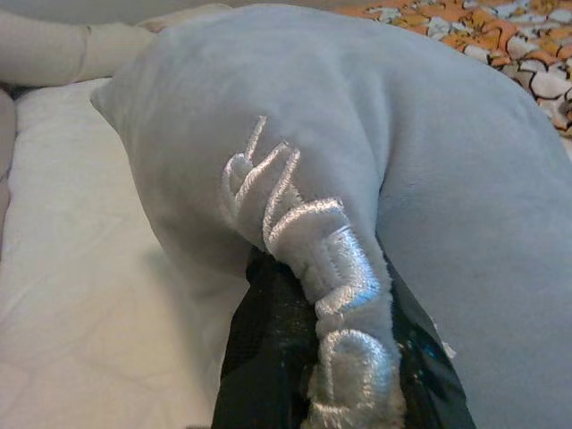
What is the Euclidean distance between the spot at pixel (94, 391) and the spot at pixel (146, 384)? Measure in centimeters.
4.4
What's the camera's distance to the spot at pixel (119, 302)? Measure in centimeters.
37.9
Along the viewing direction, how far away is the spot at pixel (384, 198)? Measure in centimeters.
11.1
